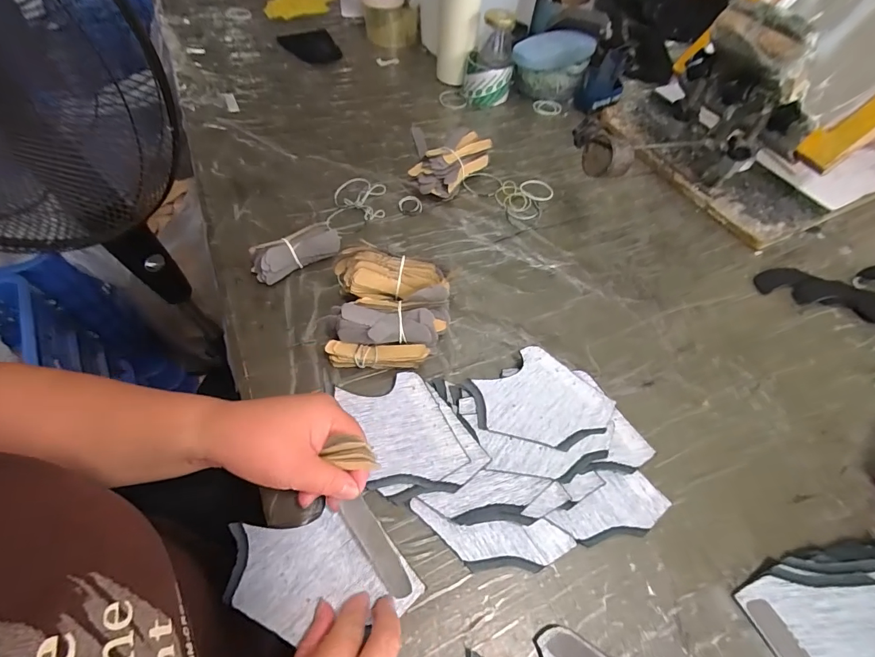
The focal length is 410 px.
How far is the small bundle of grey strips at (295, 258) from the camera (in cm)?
46.9
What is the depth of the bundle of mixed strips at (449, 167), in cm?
57.1
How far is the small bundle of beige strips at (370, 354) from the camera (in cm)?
40.8
